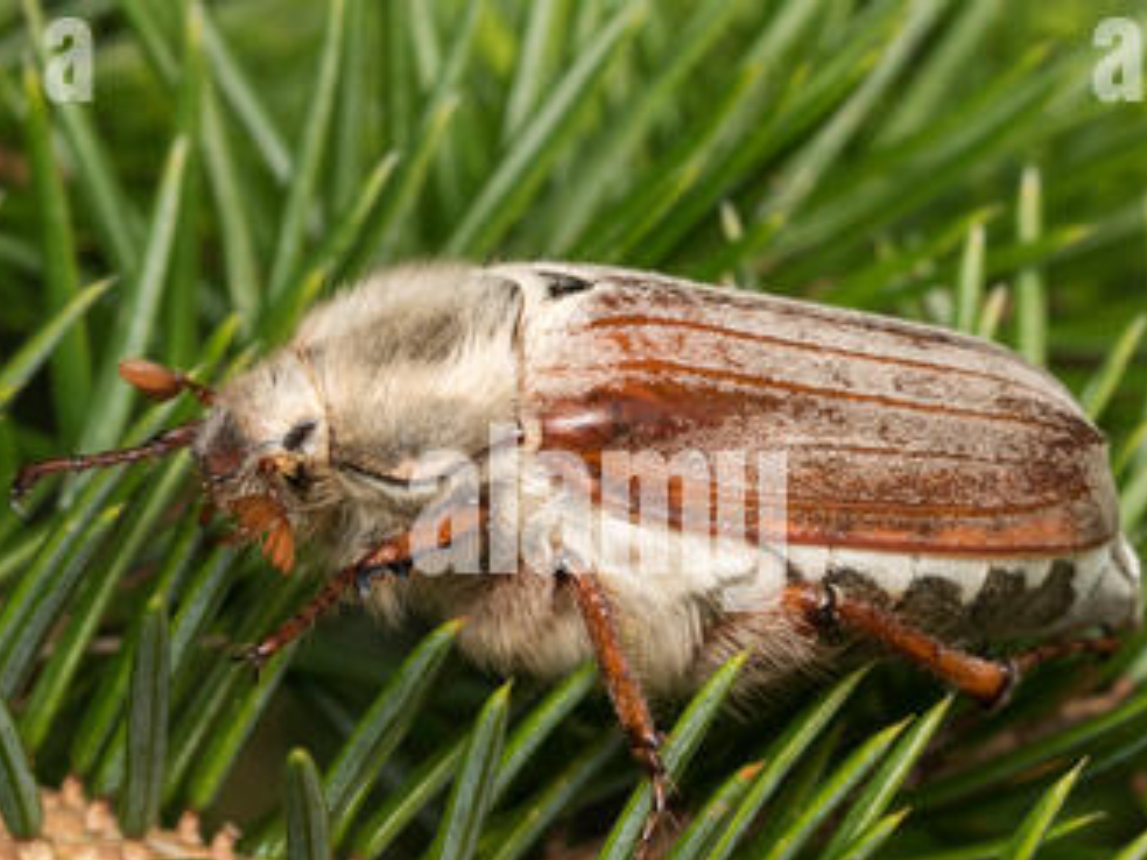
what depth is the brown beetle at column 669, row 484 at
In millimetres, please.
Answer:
63 millimetres.
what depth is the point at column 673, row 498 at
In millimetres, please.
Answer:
63 millimetres.
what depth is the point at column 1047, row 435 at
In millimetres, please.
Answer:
63 millimetres.
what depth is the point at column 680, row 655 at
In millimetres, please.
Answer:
65 millimetres.
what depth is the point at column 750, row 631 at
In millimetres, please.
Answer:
64 millimetres.
